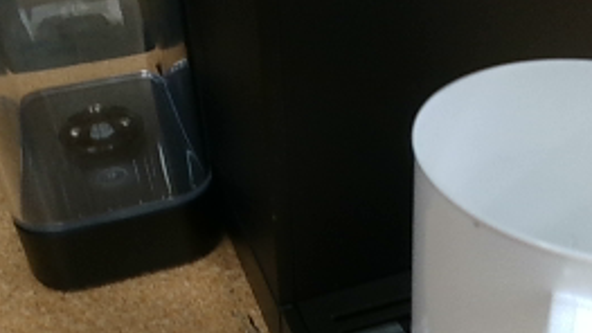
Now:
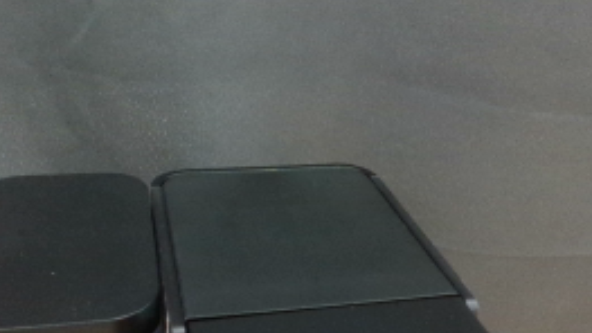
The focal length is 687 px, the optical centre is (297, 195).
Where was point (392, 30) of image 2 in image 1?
out of view
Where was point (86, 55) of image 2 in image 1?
out of view
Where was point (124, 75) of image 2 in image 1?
out of view
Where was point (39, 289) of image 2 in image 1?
out of view
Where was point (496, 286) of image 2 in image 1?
out of view
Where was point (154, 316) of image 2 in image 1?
out of view
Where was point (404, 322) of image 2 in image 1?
out of view
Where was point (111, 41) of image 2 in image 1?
out of view
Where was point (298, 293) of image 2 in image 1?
out of view
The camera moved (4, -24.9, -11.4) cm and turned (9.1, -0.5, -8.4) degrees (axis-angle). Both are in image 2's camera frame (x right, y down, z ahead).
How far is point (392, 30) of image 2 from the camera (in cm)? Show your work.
Same point in image 1: out of view, so can't triangulate
Depth ~ 44.9 cm
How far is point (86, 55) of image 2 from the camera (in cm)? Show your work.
Same point in image 1: out of view, so can't triangulate
Depth ~ 42.1 cm
